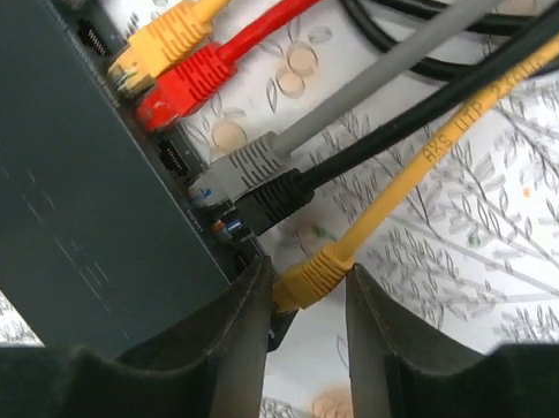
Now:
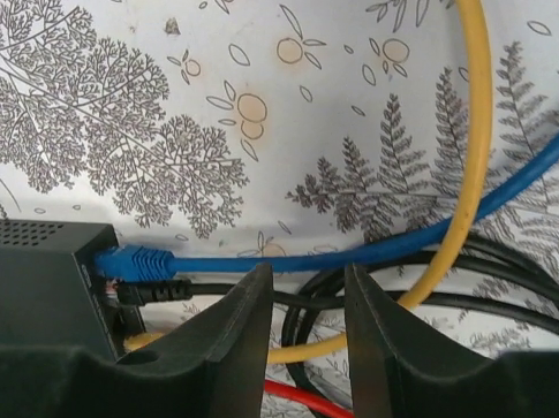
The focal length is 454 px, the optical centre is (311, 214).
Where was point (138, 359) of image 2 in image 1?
on the gripper
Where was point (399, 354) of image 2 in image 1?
on the gripper
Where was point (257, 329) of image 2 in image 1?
on the gripper
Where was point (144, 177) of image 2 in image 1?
out of view
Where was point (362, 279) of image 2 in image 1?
on the gripper
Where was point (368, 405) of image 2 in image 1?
on the gripper
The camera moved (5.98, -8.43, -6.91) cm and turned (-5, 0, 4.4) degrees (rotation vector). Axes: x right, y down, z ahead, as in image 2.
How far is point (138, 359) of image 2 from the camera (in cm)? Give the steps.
Match in image 1: it moves with the camera, so can't triangulate
Estimated depth ≈ 7.1 cm
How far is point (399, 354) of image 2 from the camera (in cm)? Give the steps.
Match in image 1: it moves with the camera, so can't triangulate
Estimated depth ≈ 7.6 cm
